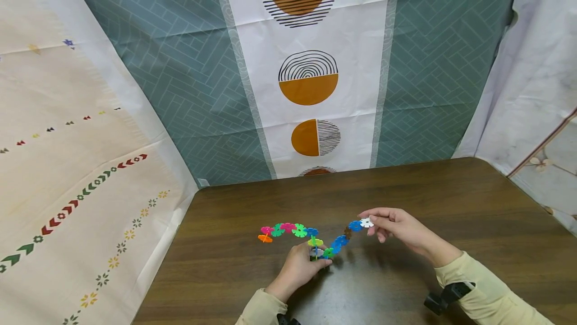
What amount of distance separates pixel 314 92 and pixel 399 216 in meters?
0.388

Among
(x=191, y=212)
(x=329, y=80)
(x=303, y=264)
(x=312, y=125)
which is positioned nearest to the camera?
(x=303, y=264)

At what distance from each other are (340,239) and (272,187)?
0.348 m

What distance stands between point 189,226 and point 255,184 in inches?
10.01

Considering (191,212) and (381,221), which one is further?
(191,212)

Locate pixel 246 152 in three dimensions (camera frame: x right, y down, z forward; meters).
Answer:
(-0.143, -0.036, 0.681)

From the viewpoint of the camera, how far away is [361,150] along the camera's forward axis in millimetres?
692

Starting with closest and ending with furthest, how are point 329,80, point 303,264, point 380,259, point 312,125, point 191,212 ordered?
point 303,264
point 380,259
point 329,80
point 312,125
point 191,212

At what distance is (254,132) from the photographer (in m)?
0.632

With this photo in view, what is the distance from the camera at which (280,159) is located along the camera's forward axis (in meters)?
0.702

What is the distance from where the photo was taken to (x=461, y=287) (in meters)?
0.337

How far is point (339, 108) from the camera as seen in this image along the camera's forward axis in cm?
59.7

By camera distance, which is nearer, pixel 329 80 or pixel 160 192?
pixel 329 80

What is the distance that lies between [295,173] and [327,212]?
20.1cm

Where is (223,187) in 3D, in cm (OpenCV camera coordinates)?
(-25.4, 10.1, 79.0)

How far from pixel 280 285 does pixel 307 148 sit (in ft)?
1.379

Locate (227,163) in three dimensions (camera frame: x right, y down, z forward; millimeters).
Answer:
(-215, 3, 712)

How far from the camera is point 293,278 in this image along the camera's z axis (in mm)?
408

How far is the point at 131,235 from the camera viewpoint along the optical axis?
547 millimetres

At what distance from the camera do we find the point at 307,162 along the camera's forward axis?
28.39 inches

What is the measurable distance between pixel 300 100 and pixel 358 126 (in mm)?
195

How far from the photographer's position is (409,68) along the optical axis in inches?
20.78
